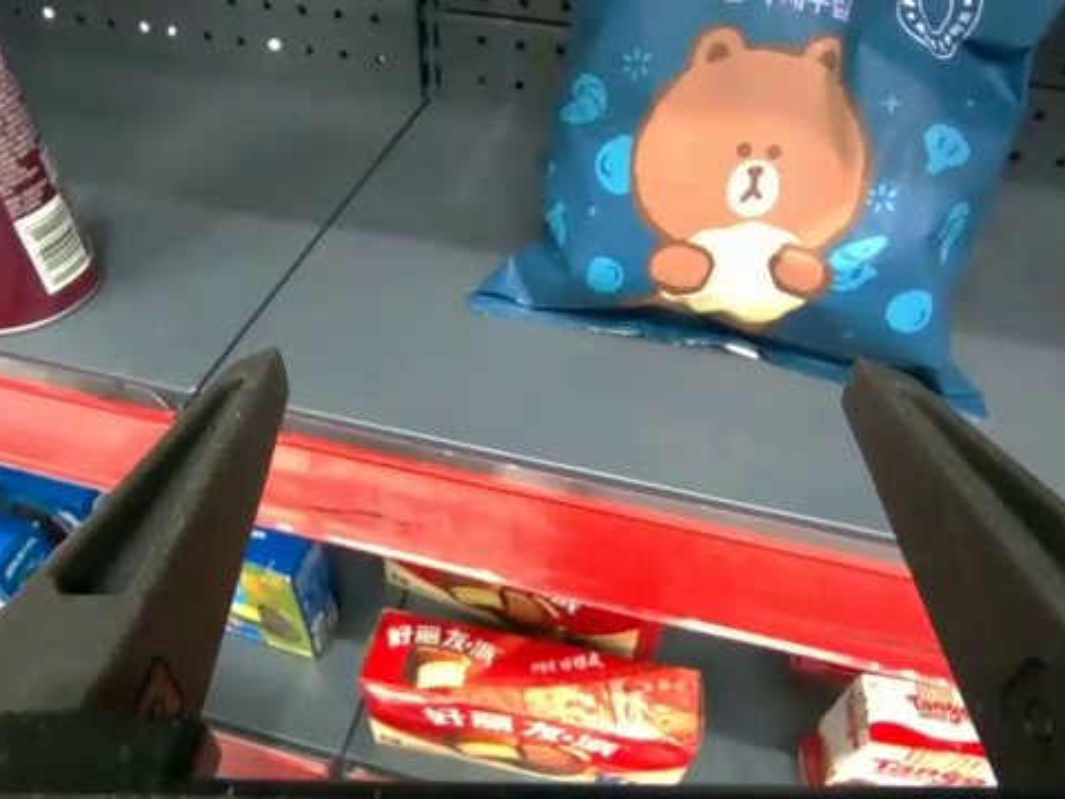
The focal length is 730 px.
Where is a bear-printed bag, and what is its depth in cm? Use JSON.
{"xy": [786, 129], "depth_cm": 25.5}
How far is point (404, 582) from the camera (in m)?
0.694
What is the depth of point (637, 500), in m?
0.263
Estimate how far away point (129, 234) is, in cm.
35.9
